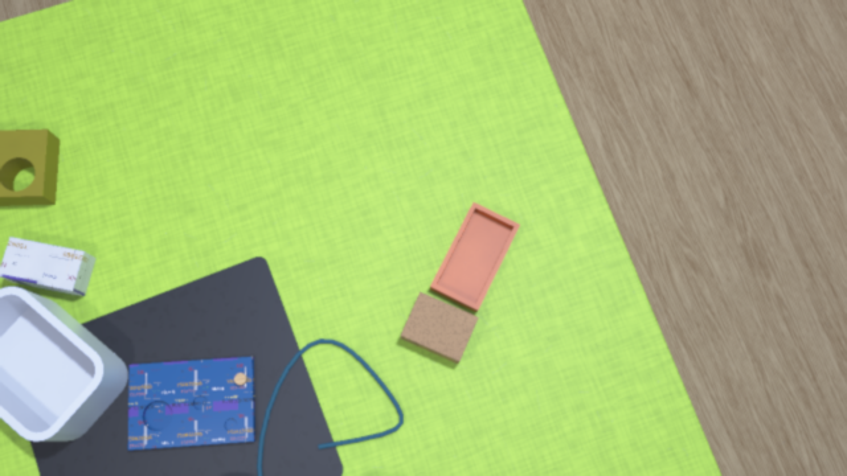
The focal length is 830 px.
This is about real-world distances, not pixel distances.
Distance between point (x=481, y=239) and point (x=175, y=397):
375 millimetres
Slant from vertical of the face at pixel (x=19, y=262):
90 deg
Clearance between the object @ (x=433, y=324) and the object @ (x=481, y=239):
9 millimetres
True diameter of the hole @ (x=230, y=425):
14 millimetres
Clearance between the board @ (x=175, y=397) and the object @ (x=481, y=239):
207 millimetres
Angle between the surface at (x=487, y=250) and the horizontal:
0 deg
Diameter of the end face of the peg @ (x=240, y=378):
12 millimetres
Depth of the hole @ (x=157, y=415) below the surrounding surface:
8 millimetres
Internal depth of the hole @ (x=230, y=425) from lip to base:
4 millimetres
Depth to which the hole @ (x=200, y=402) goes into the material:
4 millimetres
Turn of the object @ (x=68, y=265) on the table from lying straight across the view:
11 deg
